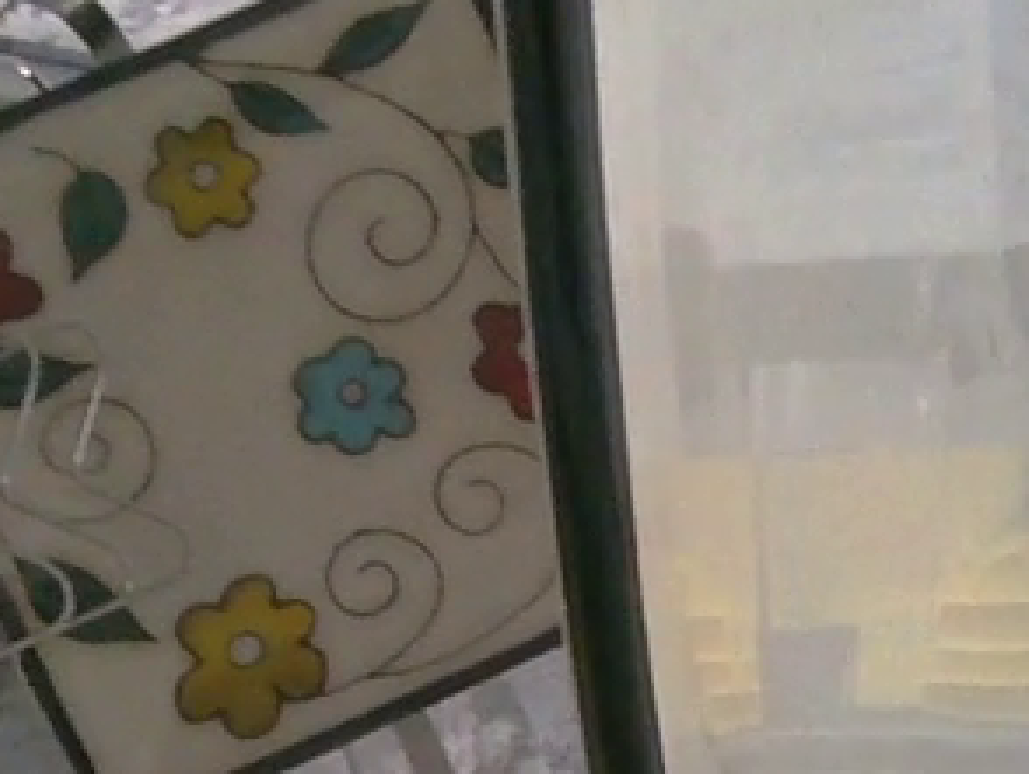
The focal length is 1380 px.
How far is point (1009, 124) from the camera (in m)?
0.191
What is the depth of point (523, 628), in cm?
42.9
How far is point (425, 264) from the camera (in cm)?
42.7
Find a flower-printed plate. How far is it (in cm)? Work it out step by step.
Location: (232, 429)
Edge pixels: (133, 58), (416, 706)
Size in the image = √((416 - 133)² + (706 - 58)²) = 707 px
Real size ≈ 21.3 cm
Depth = focal length × real size / size in the image = 1380 × 21.3 / 707 = 41.6 cm
